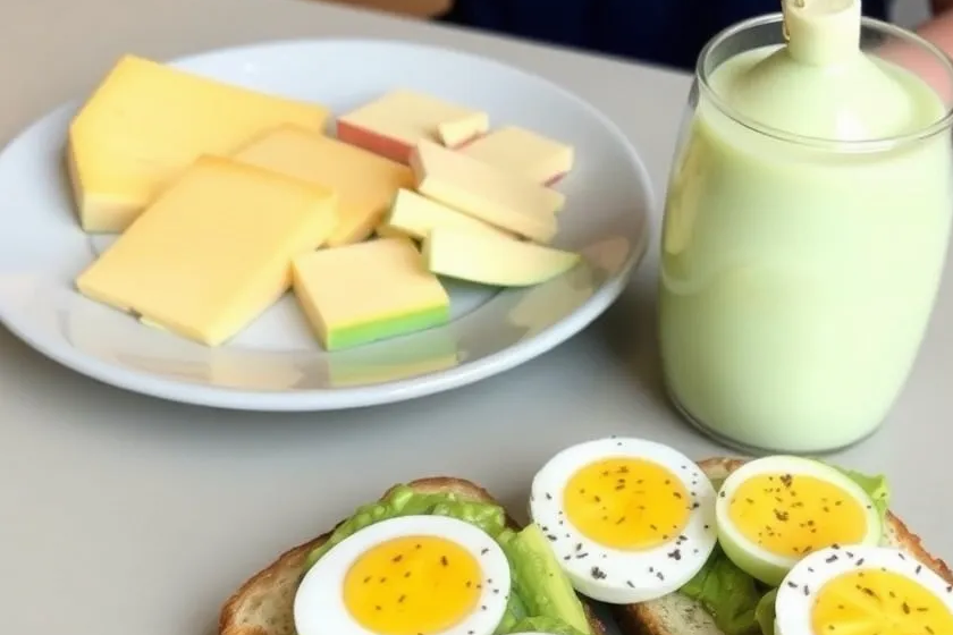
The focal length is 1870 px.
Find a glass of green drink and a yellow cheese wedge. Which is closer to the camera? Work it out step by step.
Glass of green drink: at (806, 222), depth ≈ 46.1 cm
Yellow cheese wedge: at (211, 250), depth ≈ 54.3 cm
Comparison: 46.1 < 54.3
Answer: glass of green drink
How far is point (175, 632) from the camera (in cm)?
46.2
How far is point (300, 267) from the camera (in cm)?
54.4
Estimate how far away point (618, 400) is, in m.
0.540
